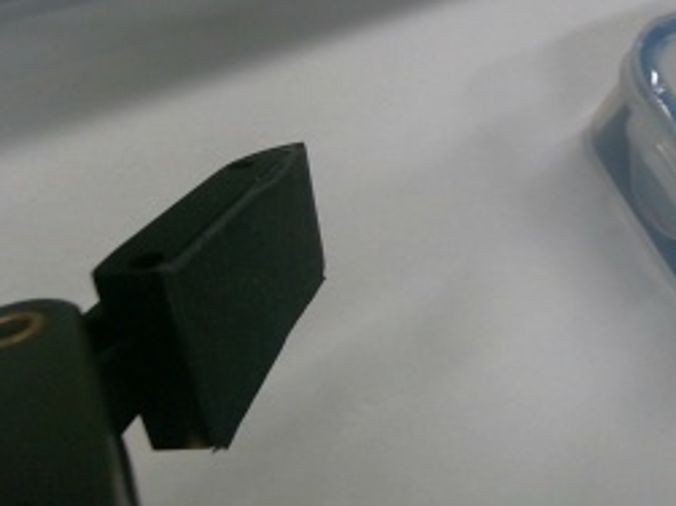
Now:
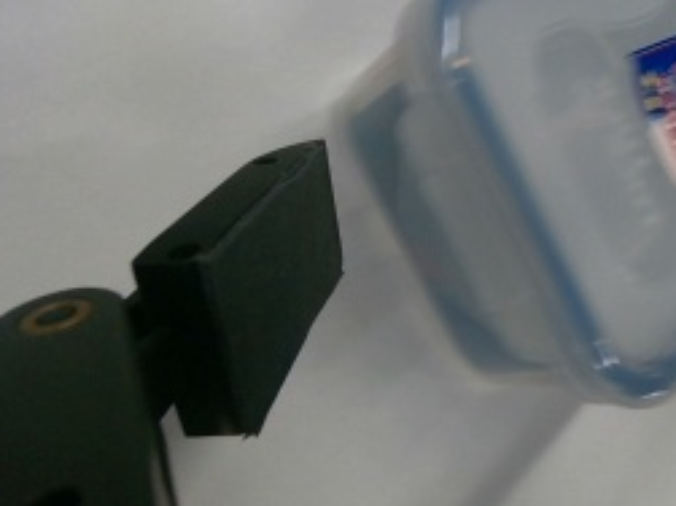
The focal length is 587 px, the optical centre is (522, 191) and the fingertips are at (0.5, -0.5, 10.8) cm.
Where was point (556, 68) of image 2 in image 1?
out of view
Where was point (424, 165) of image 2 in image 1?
[643, 146]
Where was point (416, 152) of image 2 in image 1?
[638, 142]
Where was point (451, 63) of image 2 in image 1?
[654, 88]
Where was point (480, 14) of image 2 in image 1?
[668, 55]
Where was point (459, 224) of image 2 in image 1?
[670, 183]
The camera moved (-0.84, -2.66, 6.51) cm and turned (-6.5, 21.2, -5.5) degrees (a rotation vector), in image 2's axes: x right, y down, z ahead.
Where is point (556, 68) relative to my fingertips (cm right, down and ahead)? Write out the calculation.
Same point in image 1: out of view, so can't triangulate
Depth ≈ 11.4 cm
Right of the camera = (x - centre x) * depth / focal length = (556 - 522) * 11.4 / 587 = 0.7 cm
Down from the camera = (y - centre y) * depth / focal length = (68 - 191) * 11.4 / 587 = -2.4 cm
Offset = (right, down, depth) - fingertips = (0.7, -2.4, 11.4) - (0.5, -0.5, 10.8) = (0.2, -1.9, 0.6) cm
Between the fingers? maybe
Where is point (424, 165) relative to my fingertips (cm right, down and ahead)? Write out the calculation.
Same point in image 1: (643, 146)
Lens distortion: small
Without the rotation = (643, 146) rotated by (6.5, -21.2, 5.5) degrees = (431, 80)
Parallax in y = 80 - 165 = -85 px
Pixels from centre = 80 - 191 = -111 px
Depth = (focal length * move down - pixels from centre * move ahead) / parallax = (587 * (-2.66) - (-111) * 6.51) / (-85) = (-1561.42 - (-722.61)) / (-85) = -838.81 / (-85) = 9.9 cm
Right of the camera = (x - centre x) * depth / focal length = (424 - 522) * 9.9 / 587 = -1.7 cm
Down from the camera = (y - centre y) * depth / focal length = (165 - 191) * 9.9 / 587 = -0.4 cm
Offset = (right, down, depth) - fingertips = (-1.7, -0.4, 9.9) - (0.5, -0.5, 10.8) = (-2.2, 0.1, -0.9) cm
Between the fingers? maybe
